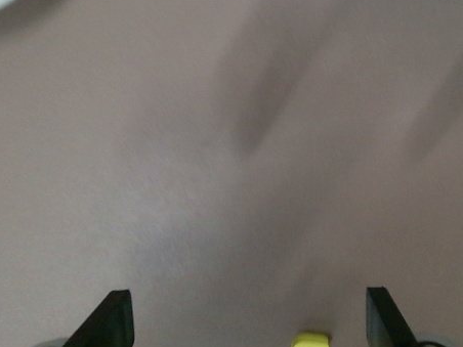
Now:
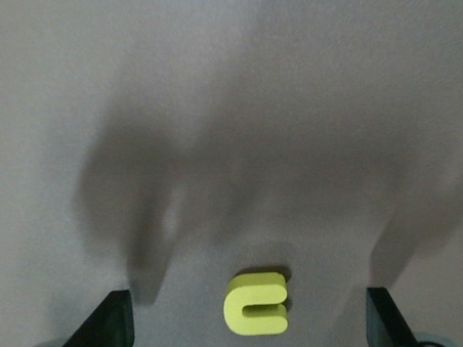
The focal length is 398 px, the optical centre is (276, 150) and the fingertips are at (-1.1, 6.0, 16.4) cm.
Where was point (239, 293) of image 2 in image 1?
[300, 344]
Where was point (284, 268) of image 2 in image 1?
[328, 333]
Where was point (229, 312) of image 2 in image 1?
out of view
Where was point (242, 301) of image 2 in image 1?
out of view
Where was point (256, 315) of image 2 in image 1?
out of view
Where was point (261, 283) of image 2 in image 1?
[314, 340]
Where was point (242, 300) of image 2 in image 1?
out of view
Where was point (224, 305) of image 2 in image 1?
out of view
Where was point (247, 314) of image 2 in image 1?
out of view
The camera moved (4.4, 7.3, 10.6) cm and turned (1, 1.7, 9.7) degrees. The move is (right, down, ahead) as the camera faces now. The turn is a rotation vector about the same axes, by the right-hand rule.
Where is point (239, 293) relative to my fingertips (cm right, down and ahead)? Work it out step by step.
Match in image 1: (300, 344)
Lens distortion: small
With the camera's turn undone = (300, 344) rotated by (-1, -1.7, -9.7) degrees = (321, 346)
Shift in x = 321 - 239 = 82 px
Pixels from centre = 321 - 276 = 45 px
Depth = (focal length * move right - pixels from centre * move ahead) / shift = (398 * 4.4 - 45 * 10.6) / 82 = (1751.2 - 477) / 82 = 1274.2 / 82 = 15.5 cm
Right of the camera = (x - centre x) * depth / focal length = (239 - 276) * 15.5 / 398 = -1.4 cm
Down from the camera = (y - centre y) * depth / focal length = (293 - 150) * 15.5 / 398 = 5.6 cm
From the fingertips = (right, down, depth) - fingertips = (-1.4, 5.6, 15.5) - (-1.1, 6.0, 16.4) = (-0.3, -0.4, -0.9) cm
Between the fingers? yes
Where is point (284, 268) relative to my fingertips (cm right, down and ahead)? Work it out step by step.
Match in image 1: (328, 333)
Lens distortion: small
With the camera's turn undone = (328, 333) rotated by (-1, -1.7, -9.7) degrees = (347, 330)
Shift in x = 347 - 284 = 63 px
Pixels from centre = 347 - 276 = 71 px
Depth = (focal length * move right - pixels from centre * move ahead) / shift = (398 * 4.4 - 71 * 10.6) / 63 = (1751.2 - 752.6) / 63 = 998.6 / 63 = 15.9 cm
Right of the camera = (x - centre x) * depth / focal length = (284 - 276) * 15.9 / 398 = 0.3 cm
Down from the camera = (y - centre y) * depth / focal length = (268 - 150) * 15.9 / 398 = 4.7 cm
From the fingertips = (right, down, depth) - fingertips = (0.3, 4.7, 15.9) - (-1.1, 6.0, 16.4) = (1.4, -1.3, -0.5) cm
Between the fingers? maybe
